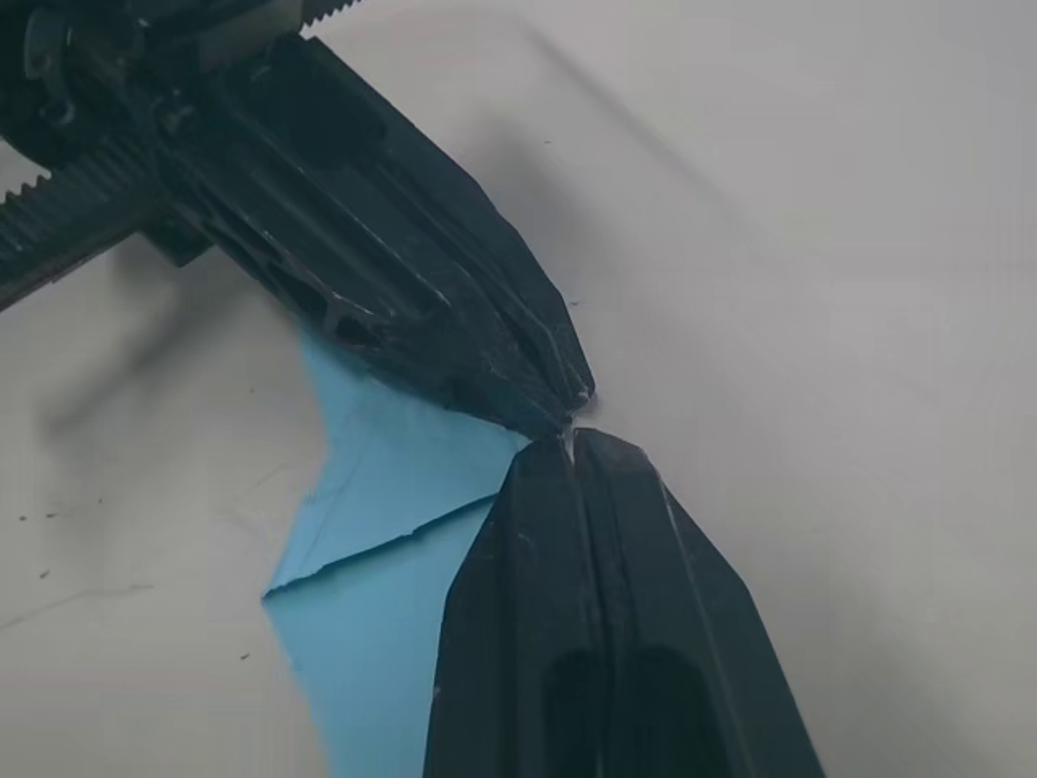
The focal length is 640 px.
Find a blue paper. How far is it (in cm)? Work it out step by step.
Location: (368, 566)
Edges: (313, 714), (413, 397)
Size in the image = √((413 - 313)² + (714 - 397)²) = 332 px
Physical size ≈ 4.9 cm
Depth = focal length · physical size / size in the image = 640 · 4.9 / 332 = 9.4 cm
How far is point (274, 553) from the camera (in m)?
0.096
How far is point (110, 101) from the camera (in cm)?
9.6
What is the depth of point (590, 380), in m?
0.106
